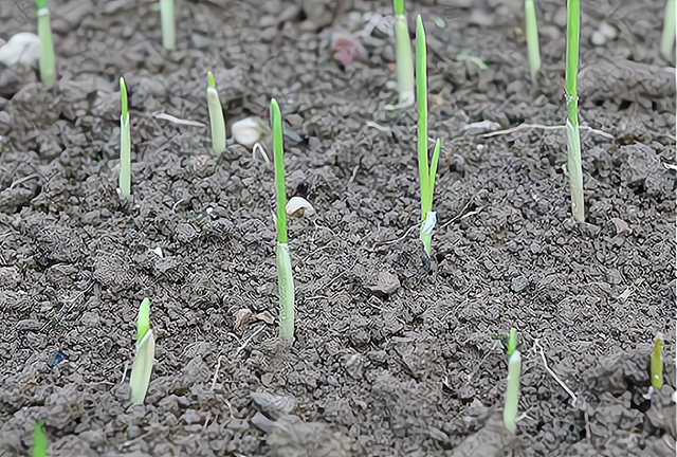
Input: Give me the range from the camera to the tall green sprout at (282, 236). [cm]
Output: 61.9 centimeters
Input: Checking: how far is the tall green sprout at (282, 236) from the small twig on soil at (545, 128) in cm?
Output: 21.8 centimeters
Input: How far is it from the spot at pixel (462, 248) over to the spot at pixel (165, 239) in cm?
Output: 14.9 centimeters
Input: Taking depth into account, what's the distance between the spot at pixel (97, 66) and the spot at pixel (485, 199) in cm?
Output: 25.8 centimeters
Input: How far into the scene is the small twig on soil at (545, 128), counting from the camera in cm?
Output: 77.8 centimeters
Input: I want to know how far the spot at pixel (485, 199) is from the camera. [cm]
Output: 73.7 centimeters
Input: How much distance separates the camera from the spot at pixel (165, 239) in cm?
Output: 71.6 centimeters
